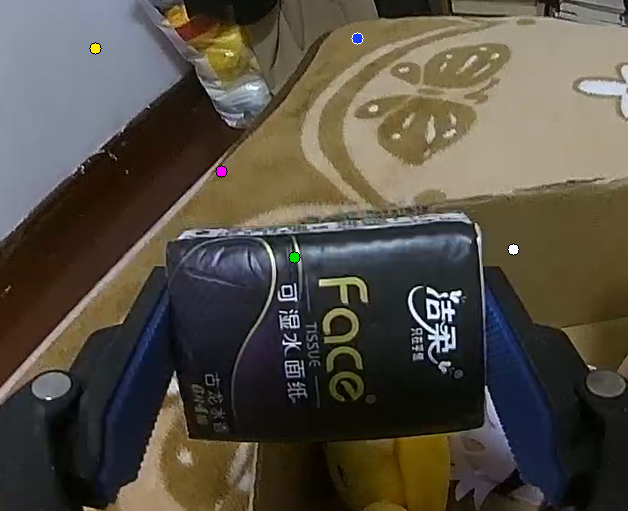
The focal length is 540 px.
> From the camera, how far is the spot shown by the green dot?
It's about 4.1 inches away.
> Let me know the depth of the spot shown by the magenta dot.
Roughly 18.2 inches.
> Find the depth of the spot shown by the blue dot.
It's about 23.6 inches away.
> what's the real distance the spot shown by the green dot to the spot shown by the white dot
My estimate is 5.9 inches.
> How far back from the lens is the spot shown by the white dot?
It's 8.9 inches away.
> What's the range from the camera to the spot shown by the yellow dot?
Maybe 40.7 inches.
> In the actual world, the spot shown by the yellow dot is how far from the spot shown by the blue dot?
About 27.6 inches.
